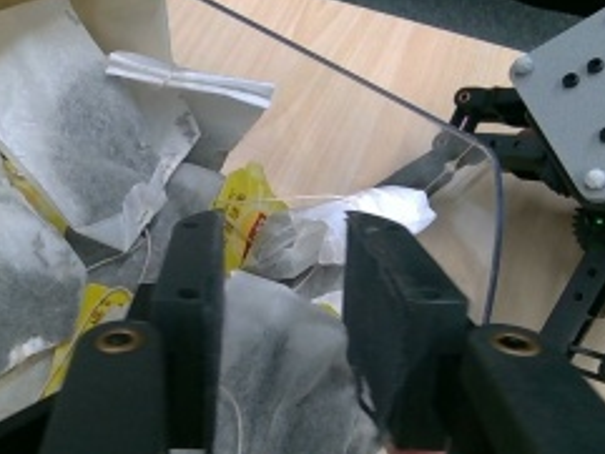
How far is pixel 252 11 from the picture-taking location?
363 mm

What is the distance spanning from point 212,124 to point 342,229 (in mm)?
50

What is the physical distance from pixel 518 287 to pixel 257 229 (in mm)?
176

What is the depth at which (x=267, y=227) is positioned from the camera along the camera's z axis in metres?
0.146

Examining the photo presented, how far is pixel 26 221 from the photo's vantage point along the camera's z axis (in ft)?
0.368

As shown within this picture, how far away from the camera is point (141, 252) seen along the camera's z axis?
0.134 metres

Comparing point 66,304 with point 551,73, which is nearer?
point 66,304

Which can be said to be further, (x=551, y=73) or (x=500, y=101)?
(x=500, y=101)

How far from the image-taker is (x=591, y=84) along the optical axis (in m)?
0.173

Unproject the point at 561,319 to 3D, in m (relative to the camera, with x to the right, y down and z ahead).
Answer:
(0.096, 0.035, 0.216)

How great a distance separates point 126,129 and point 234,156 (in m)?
0.069

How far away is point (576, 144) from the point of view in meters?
0.172

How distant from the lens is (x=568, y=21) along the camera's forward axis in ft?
4.128

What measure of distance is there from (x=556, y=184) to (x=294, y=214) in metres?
0.144

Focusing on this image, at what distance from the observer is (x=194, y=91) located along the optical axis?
0.133 meters

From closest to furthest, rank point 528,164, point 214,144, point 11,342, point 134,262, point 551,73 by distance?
point 11,342 → point 134,262 → point 214,144 → point 551,73 → point 528,164

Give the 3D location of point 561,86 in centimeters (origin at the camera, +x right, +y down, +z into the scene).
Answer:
(7.9, -4.3, 17.8)

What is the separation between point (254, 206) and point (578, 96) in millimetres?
105

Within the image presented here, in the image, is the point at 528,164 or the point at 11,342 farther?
the point at 528,164

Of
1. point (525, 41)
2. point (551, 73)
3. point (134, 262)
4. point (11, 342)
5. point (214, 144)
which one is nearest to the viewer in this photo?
point (11, 342)

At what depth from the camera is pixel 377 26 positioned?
0.365 meters

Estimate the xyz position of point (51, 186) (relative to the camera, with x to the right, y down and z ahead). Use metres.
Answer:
(-0.054, -0.009, 0.112)

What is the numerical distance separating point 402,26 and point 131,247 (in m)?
0.292
